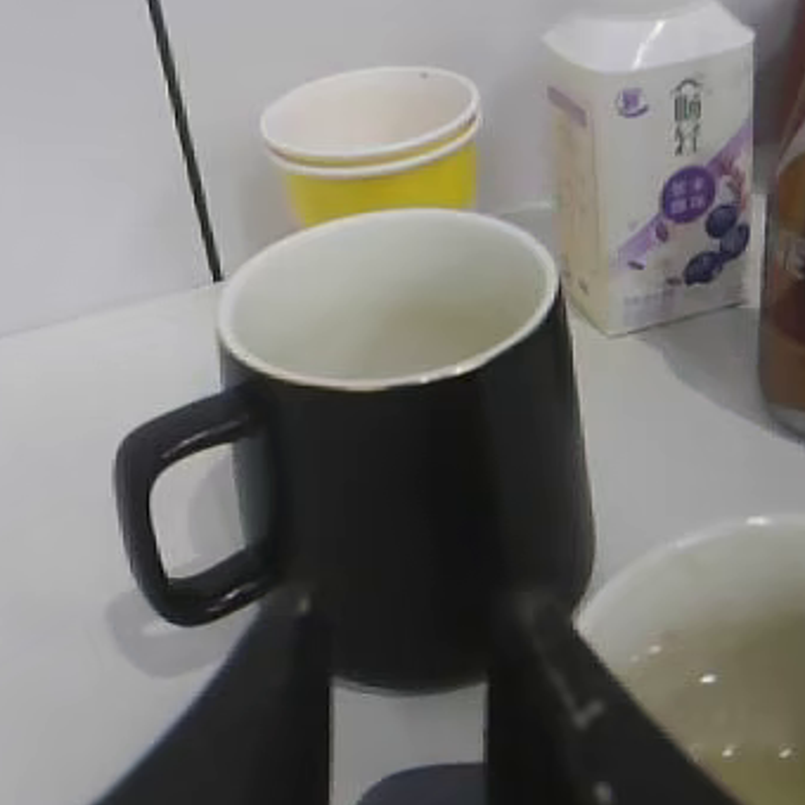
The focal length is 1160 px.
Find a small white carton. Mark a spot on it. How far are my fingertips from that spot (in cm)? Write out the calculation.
Where the fingertips would meet: pixel (408, 706), depth: about 12.0 cm
Small white carton: pixel (649, 131), depth: about 36.7 cm
Forward = object depth - fingertip depth = 36.7 - 12.0 = 24.7 cm
Right of the fingertips: about 8.2 cm
Down from the fingertips: about -10.8 cm
Total distance = sqrt(forward^2 + right^2 + down^2) = sqrt(24.7^2 + 8.2^2 + (-10.8)^2) = 28.2 cm
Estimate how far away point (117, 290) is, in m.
0.456
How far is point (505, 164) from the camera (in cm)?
48.9
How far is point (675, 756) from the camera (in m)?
0.085
